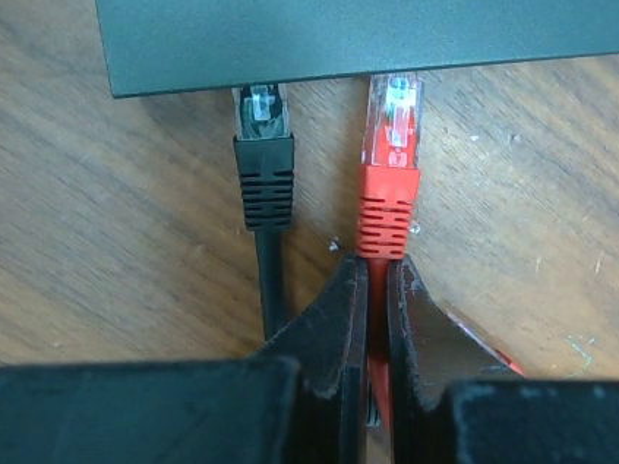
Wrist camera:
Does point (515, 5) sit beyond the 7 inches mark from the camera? No.
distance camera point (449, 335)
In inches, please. 3.6 inches.
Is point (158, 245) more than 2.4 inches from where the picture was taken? Yes.
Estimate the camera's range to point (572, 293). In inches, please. 6.4 inches.
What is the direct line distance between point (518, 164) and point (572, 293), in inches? 1.7 inches.
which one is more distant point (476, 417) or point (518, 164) Point (518, 164).
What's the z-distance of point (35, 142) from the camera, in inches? 5.4 inches.
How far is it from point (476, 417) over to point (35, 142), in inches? 5.2 inches.
